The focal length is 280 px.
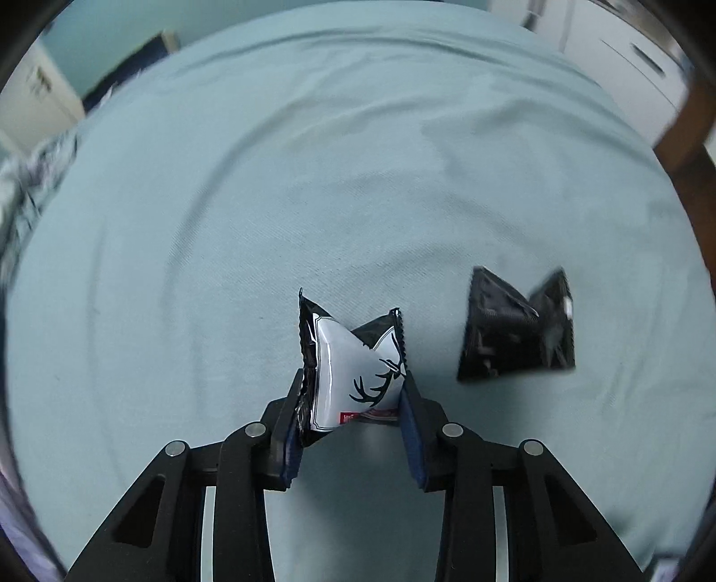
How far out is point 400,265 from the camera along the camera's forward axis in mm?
138

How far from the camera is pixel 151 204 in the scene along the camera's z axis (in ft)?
0.551

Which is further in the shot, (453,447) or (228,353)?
(228,353)

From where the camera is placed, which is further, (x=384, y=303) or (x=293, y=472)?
(x=384, y=303)

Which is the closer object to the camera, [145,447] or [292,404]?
[292,404]

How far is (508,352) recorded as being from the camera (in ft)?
0.354

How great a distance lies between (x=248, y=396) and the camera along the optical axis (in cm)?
12.7

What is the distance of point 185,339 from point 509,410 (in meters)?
0.178

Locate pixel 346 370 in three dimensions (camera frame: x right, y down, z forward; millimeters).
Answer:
(-3, 22, 93)

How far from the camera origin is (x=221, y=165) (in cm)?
16.9

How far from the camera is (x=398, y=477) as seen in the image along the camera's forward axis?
0.367 ft

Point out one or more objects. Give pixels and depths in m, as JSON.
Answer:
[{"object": "teal bedsheet", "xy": [313, 179], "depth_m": 0.157}]

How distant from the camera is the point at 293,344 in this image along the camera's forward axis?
0.132 meters

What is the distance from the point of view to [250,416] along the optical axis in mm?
124

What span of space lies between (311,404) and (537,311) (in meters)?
0.100

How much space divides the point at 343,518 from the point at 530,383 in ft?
0.381

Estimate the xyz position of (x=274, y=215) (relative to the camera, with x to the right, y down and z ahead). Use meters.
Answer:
(-0.048, -0.053, 0.152)

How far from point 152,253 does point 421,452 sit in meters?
0.200
